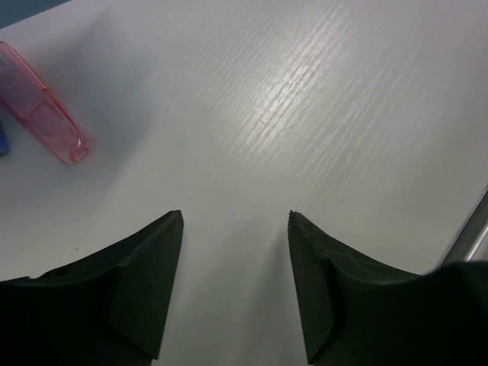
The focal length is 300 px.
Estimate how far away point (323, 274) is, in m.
0.09
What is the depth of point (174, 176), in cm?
17.7
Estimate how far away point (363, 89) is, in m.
0.18
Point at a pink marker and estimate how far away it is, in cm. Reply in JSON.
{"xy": [26, 95], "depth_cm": 17.3}
